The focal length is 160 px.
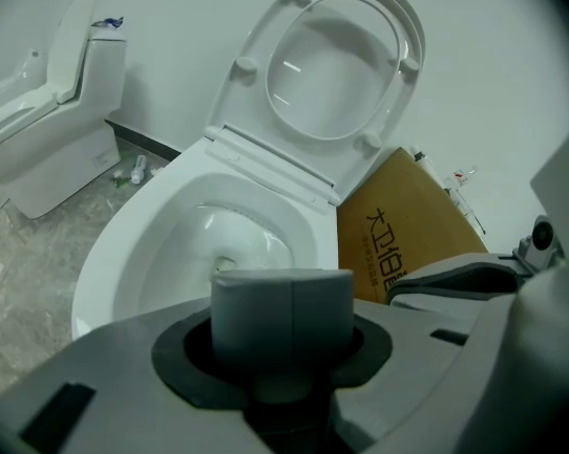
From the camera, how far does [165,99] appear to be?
1.572 feet

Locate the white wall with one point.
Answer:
(173,12)

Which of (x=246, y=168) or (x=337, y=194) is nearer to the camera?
(x=246, y=168)

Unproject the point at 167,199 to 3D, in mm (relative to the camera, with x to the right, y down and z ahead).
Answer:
(-170, -38, 193)

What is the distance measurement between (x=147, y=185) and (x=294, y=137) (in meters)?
0.292

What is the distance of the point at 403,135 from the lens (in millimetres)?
514

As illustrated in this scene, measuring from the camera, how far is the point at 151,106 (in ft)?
1.631

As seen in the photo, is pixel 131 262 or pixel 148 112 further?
pixel 148 112

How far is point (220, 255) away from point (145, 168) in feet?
2.126

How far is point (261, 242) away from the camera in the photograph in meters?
0.422

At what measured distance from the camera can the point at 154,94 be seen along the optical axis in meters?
0.457

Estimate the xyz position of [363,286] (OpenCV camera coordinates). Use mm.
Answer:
(253, 192, 472)

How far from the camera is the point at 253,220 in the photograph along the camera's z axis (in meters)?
0.412

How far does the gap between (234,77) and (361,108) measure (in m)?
0.287

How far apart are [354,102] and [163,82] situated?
2.624 ft

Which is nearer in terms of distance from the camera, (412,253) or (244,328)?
(244,328)

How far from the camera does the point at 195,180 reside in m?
0.246

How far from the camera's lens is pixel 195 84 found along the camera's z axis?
44.6cm
